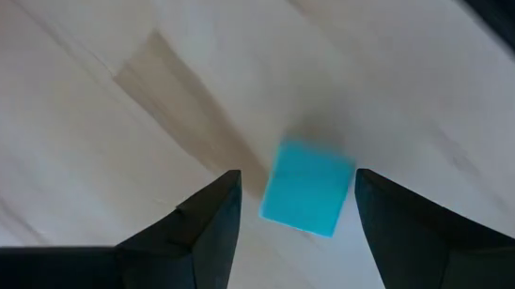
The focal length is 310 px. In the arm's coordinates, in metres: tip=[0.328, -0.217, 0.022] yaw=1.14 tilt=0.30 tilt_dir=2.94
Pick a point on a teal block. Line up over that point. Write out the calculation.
Teal block: pixel (307, 189)
Where the gripper would land: (302, 181)
Error right in the picture ~ 0.001 m
Error up in the picture ~ -0.003 m
Picture right, in the arm's axes = (cos(yaw), sin(yaw)) = (cos(1.14), sin(1.14)) = (0.418, 0.909)
Picture up, in the arm's axes = (-sin(yaw), cos(yaw)) = (-0.909, 0.418)
Move = error right * picture right + error up * picture up = 0.001 * (0.418, 0.909) + (-0.003) * (-0.909, 0.418) = (0.003, 0.000) m
Goal = tip + move = (0.328, -0.217) + (0.003, 0.000) = (0.331, -0.217) m
Length of the move = sqrt(0.003**2 + 0.000**2) = 0.003 m
Lined up before the move (within 0.02 m)? 0.003 < 0.02, so yes
